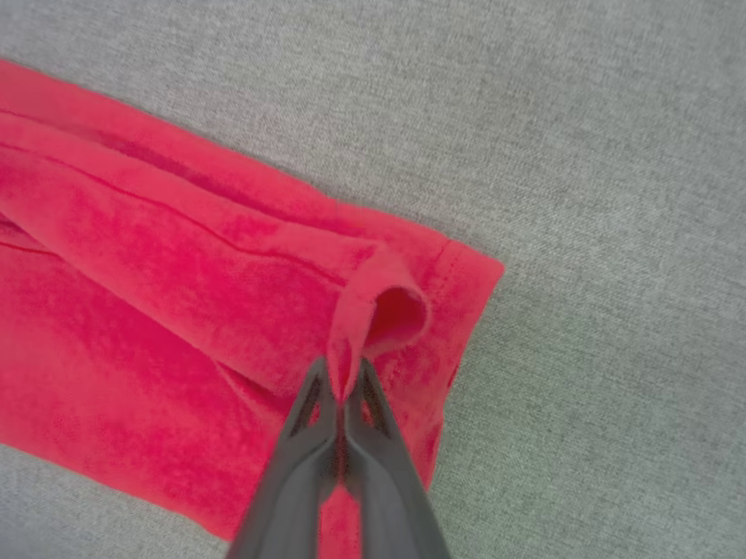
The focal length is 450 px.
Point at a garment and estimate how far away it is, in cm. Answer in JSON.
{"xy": [50, 270], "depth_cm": 15.2}
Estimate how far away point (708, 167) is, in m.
0.134
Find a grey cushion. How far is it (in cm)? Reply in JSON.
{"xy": [636, 132], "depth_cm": 13.6}
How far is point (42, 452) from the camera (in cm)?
15.7
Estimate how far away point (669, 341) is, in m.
0.134
